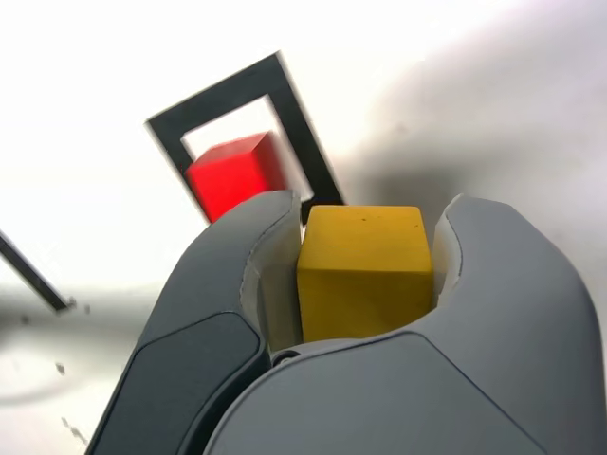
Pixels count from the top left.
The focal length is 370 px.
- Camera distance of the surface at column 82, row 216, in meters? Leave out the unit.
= 0.278
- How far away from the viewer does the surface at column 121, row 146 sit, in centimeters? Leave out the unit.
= 24.5
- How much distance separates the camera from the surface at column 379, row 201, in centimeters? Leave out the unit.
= 24.0
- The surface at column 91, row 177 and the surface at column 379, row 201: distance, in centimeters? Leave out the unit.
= 20.1
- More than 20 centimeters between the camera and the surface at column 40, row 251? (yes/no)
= yes
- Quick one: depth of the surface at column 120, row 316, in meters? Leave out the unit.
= 0.327
